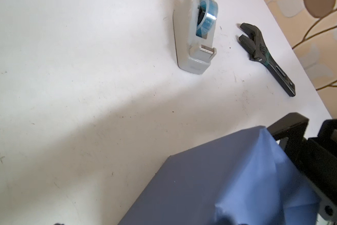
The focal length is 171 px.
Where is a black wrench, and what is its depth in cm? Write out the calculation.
Location: (265, 57)
Edge pixels: (240, 24), (293, 96)
Span in the image = sqrt((293 - 240)^2 + (96 - 24)^2) = 89 px
True span: about 20.2 cm
Depth = focal length * true span / span in the image = 171 * 20.2 / 89 = 38.8 cm
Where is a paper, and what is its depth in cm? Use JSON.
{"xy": [172, 209], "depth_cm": 12.9}
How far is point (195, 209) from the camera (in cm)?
10.9
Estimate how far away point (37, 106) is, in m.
0.187
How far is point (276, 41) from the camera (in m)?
0.448
